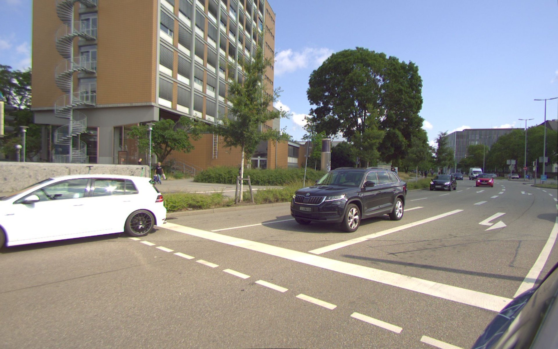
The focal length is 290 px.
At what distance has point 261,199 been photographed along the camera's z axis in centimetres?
1391

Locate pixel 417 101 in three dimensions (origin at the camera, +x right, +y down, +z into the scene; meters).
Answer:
(18.49, -8.65, 37.46)

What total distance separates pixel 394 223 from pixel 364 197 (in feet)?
5.56

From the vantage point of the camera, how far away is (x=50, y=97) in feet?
113

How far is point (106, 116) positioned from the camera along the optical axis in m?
32.4

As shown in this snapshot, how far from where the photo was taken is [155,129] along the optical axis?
29060mm

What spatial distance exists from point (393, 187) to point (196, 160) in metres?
27.9

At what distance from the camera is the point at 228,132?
12.5m

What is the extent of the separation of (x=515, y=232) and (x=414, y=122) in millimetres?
34988

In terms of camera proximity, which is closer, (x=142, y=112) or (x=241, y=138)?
(x=241, y=138)

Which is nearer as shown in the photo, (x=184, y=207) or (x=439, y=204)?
(x=184, y=207)

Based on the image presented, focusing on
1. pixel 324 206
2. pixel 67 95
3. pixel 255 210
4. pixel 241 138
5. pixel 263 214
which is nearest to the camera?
pixel 324 206

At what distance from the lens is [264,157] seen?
32.5m

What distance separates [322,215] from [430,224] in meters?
3.62

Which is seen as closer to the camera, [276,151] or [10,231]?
[10,231]

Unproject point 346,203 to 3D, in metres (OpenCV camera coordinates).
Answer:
(1.76, 0.77, 7.14)

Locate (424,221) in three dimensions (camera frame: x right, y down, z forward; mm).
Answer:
(4584, 1497, 8859)

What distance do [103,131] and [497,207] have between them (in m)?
35.8

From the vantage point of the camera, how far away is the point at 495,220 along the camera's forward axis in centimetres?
914

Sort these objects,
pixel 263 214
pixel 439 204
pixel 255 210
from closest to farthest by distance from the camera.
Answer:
pixel 263 214 < pixel 255 210 < pixel 439 204

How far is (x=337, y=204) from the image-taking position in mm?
7055

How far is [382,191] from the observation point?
8394mm

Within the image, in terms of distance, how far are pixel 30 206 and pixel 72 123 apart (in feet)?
106
